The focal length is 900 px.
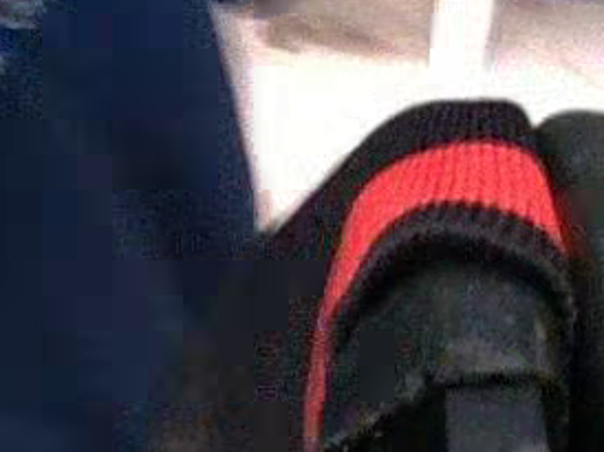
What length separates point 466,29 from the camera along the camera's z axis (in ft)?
2.611

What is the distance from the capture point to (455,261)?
6.1cm

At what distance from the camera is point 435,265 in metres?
0.062

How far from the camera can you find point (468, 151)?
0.071 m

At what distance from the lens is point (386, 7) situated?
0.906 metres

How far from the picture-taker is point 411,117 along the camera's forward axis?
0.081m

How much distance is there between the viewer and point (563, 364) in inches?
2.28

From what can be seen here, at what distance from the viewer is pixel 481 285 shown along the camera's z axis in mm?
59

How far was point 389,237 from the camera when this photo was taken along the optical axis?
0.208ft
